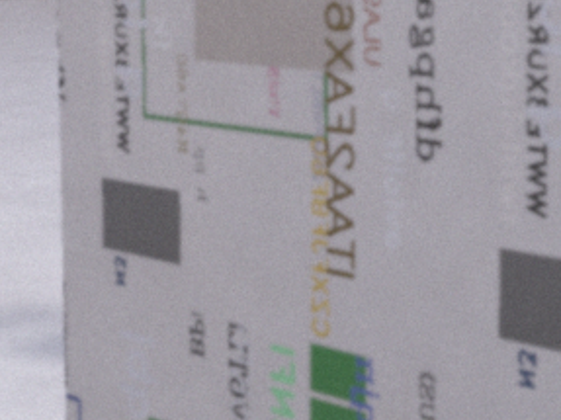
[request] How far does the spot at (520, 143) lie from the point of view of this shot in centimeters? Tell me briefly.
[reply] 30.6 cm, roughly.
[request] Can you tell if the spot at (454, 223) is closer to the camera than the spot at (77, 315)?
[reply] yes
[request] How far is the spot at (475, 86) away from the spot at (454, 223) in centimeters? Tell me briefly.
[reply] About 2.3 cm.
